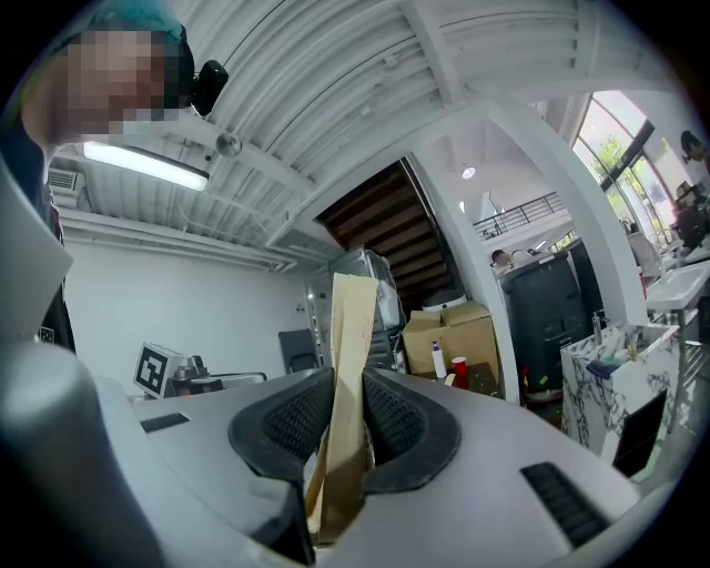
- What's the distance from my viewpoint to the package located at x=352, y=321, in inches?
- 4.8 inches
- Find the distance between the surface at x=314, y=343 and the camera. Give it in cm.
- 285.1 centimetres
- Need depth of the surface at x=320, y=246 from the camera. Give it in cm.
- 290.3 centimetres
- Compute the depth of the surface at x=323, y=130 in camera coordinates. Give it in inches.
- 47.9 inches
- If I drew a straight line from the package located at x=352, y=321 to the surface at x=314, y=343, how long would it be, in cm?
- 299.4 centimetres
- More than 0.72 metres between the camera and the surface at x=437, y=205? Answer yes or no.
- Yes
